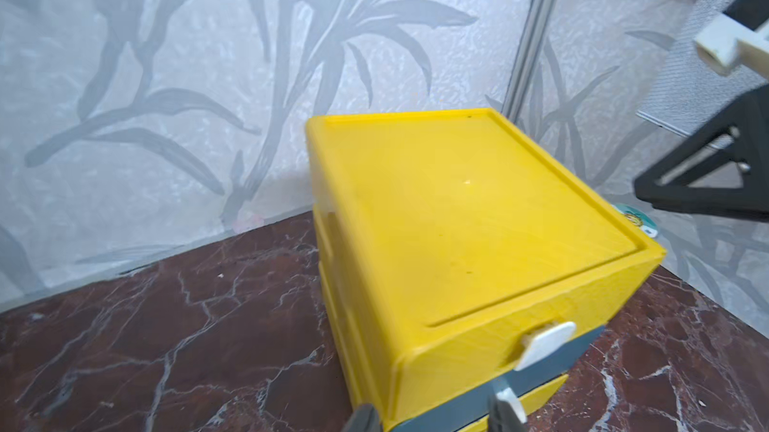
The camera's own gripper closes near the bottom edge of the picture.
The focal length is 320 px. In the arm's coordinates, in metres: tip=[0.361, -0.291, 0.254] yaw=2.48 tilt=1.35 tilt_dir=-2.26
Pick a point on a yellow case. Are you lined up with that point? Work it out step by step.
Yellow case: at (471, 246)
Going straight down, the gripper lands: below the picture
Gap right in the picture ≈ 0.025 m
Gap up in the picture ≈ 0.098 m
Picture right, in the arm's axes = (cos(yaw), sin(yaw)) = (cos(2.48), sin(2.48)) = (-0.789, 0.614)
Picture up, in the arm's axes = (-sin(yaw), cos(yaw)) = (-0.614, -0.789)
Move = gap right × picture right + gap up × picture up = 0.025 × (-0.789, 0.614) + 0.098 × (-0.614, -0.789) = (-0.080, -0.062) m
Target = tip + move = (0.361, -0.291) + (-0.080, -0.062) = (0.281, -0.353) m
Distance to move = √((-0.080)² + (-0.062)²) = 0.101 m
Lined up (within 0.02 m)? 0.101 ≥ 0.02, so no
